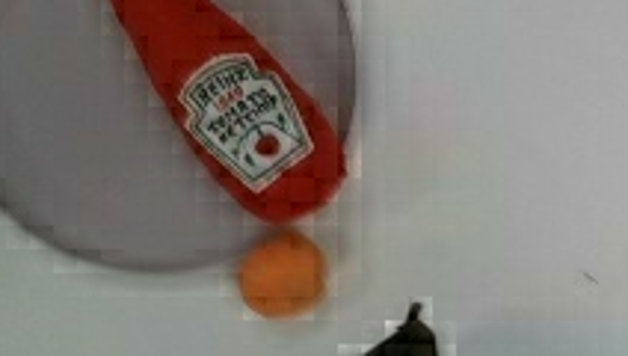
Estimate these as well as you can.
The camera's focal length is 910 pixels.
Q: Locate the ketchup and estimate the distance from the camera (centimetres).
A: x=211, y=84, 47.0 centimeters
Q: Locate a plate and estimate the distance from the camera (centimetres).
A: x=25, y=143, 53.6 centimeters
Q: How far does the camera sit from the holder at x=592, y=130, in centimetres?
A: This photo doesn't show any holder.
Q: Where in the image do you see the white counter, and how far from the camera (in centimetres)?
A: x=573, y=114, 51.9 centimeters
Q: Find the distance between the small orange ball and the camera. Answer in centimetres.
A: Looks like 50.8 centimeters.
